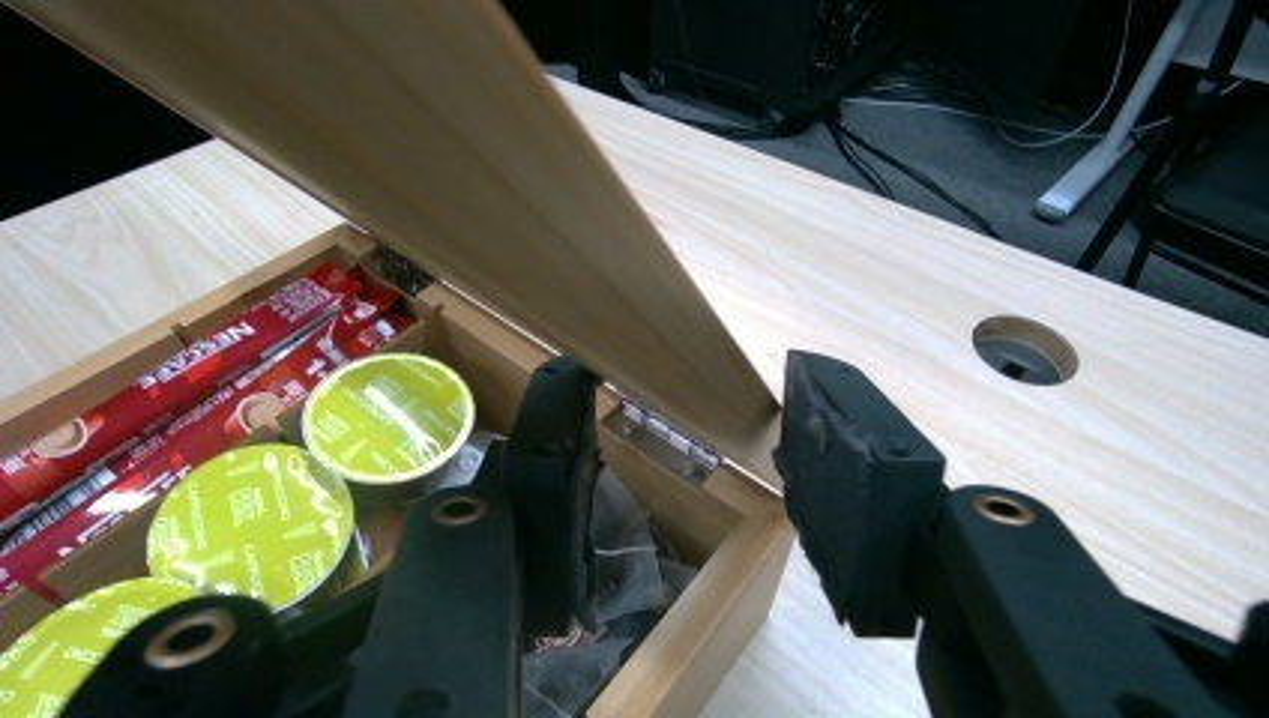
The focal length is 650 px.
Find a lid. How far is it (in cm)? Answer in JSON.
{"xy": [390, 97], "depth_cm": 4.2}
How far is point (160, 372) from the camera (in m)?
0.216
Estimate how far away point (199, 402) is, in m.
0.216
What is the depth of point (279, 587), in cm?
18.0
